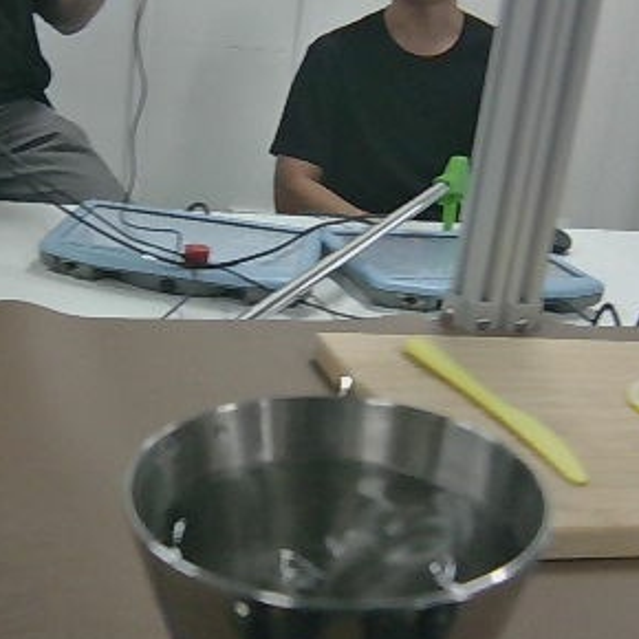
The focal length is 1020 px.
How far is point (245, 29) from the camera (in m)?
2.61
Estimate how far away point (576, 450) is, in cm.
54.6
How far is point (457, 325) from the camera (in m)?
0.74
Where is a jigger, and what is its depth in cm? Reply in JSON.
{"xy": [338, 545], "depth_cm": 13.4}
